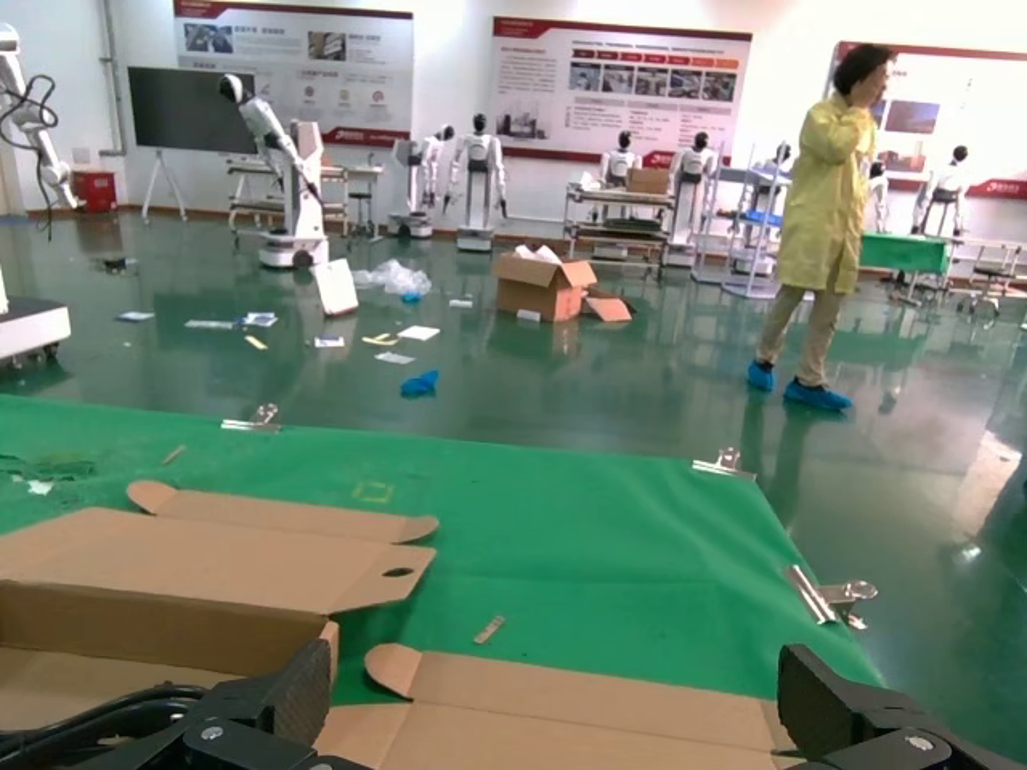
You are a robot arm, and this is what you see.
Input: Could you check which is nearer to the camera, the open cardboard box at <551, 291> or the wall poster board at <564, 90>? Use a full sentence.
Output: In this photo, of the open cardboard box at <551, 291> and the wall poster board at <564, 90>, the one closer to the camera is the open cardboard box.
